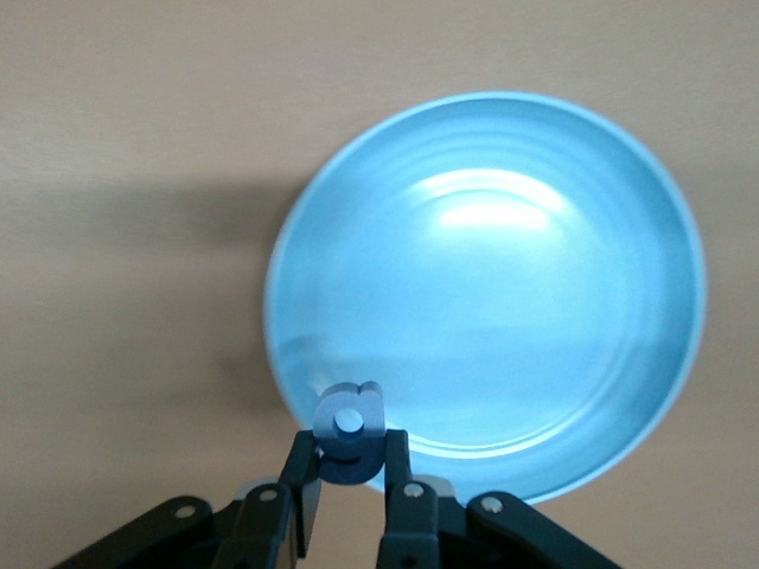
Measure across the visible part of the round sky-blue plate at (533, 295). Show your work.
Physical span ≈ 19.3 cm
Edges: (299, 201), (684, 380)
Span in pixels = √((684 − 299)² + (380 − 201)²) = 425 px
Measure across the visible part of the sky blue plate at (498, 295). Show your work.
Physical span ≈ 19.3 cm
Edges: (299, 201), (684, 380)
Span in pixels = √((684 − 299)² + (380 − 201)²) = 425 px
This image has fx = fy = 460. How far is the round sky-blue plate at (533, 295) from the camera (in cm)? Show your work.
Depth = focal length × physical span / span in pixels = 460 × 19.3 / 425 = 20.9 cm
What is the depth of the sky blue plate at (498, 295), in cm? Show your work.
Depth = focal length × physical span / span in pixels = 460 × 19.3 / 425 = 20.9 cm
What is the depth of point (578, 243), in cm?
21.9
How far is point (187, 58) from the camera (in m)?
0.206
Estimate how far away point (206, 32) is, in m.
0.204
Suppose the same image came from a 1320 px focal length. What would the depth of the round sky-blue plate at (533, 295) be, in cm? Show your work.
Depth = focal length × physical span / span in pixels = 1320 × 19.3 / 425 = 59.9 cm
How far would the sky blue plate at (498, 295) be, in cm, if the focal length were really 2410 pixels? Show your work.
Depth = focal length × physical span / span in pixels = 2410 × 19.3 / 425 = 109.4 cm
